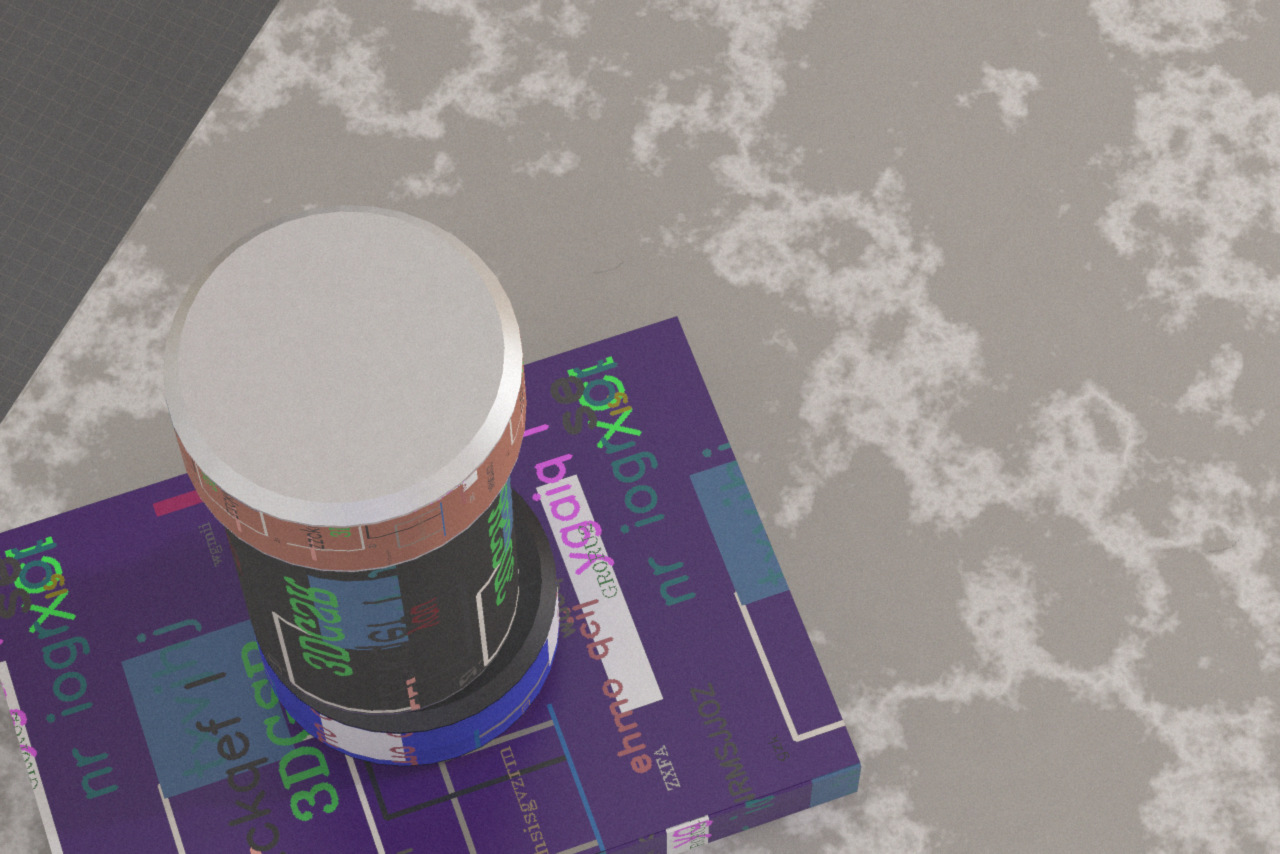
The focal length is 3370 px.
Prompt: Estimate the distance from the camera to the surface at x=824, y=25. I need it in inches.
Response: It's roughly 42.1 inches from the lens.

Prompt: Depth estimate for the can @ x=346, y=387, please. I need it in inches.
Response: Maybe 31.1 inches.

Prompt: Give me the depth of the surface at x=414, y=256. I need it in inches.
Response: Somewhere near 31.7 inches.

